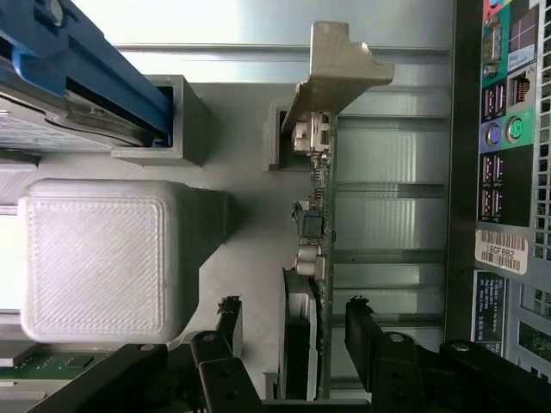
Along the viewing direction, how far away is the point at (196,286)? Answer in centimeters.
Estimated at 6.9 cm.

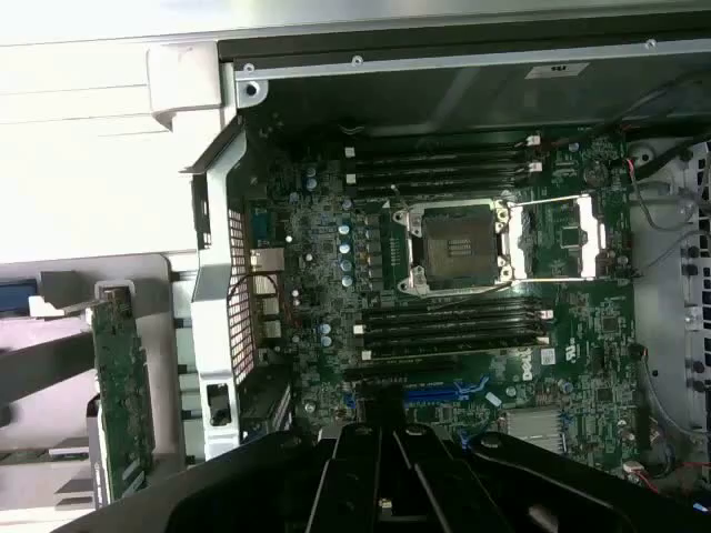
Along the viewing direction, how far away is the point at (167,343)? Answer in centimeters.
Estimated at 36.7 cm.

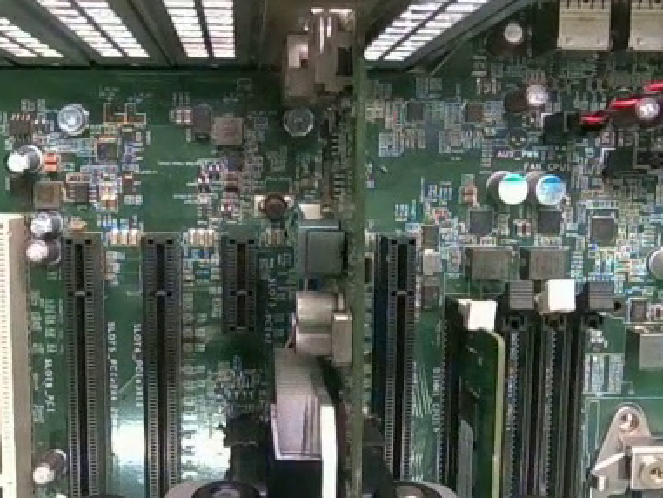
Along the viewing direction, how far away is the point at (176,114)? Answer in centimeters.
Estimated at 17.4 cm.

